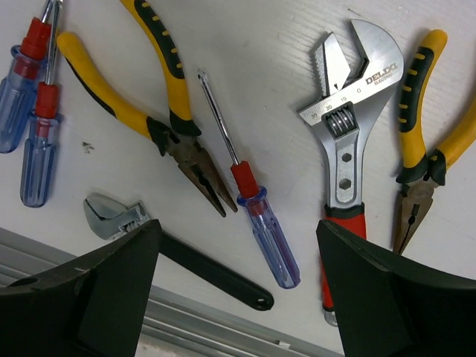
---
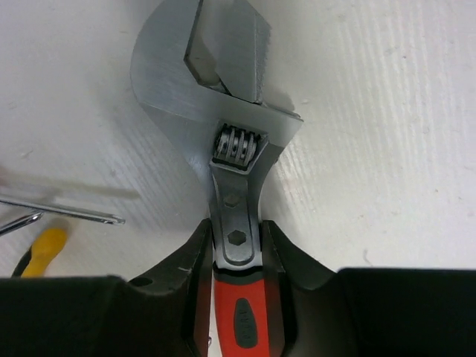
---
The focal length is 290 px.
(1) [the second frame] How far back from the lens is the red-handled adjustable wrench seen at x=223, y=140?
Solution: around 4.3 inches
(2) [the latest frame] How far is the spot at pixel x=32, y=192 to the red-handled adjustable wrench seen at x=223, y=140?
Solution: around 3.8 inches
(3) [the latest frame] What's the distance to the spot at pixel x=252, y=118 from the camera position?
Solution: around 4.2 inches
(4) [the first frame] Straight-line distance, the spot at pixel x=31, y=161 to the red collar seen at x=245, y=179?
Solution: around 6.4 inches
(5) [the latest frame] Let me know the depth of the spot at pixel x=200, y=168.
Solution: around 4.6 inches
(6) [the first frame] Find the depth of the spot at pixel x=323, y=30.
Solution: around 7.0 inches
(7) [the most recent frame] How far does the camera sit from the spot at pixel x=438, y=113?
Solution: around 5.1 inches
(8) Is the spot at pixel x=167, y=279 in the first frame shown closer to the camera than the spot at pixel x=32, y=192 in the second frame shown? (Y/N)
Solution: N
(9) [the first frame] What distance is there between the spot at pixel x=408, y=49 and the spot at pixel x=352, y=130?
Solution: around 2.3 inches
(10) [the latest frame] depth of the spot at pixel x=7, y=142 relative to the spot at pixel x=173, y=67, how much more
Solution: around 1.0 inches
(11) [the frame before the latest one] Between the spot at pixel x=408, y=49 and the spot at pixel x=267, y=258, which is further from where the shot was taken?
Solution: the spot at pixel x=267, y=258
